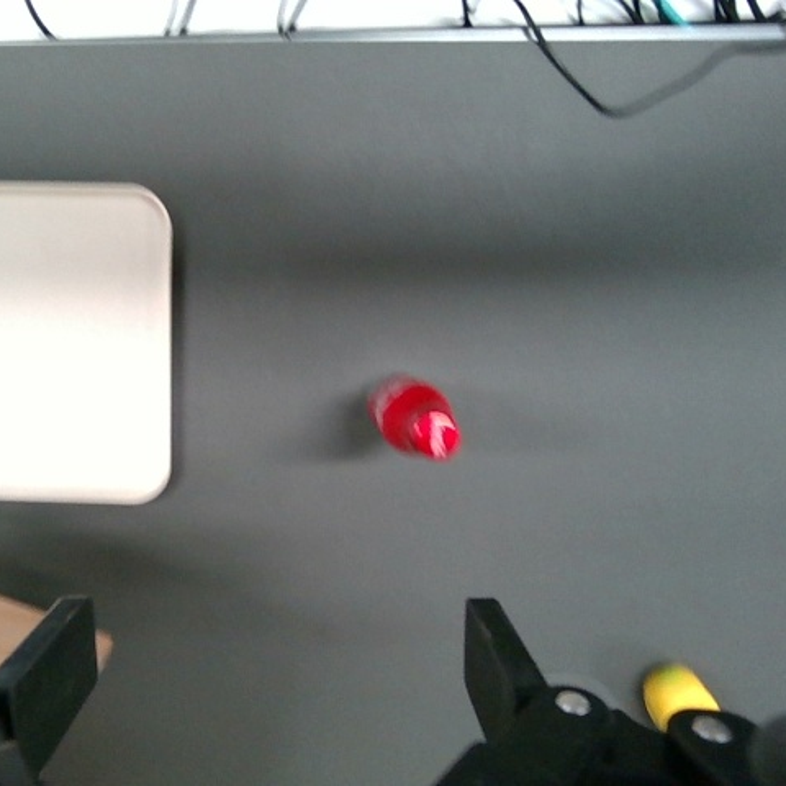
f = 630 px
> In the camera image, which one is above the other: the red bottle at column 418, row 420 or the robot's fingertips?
The red bottle at column 418, row 420
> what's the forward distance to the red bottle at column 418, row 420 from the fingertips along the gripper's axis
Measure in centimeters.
22.4 cm
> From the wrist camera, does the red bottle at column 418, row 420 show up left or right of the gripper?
Right
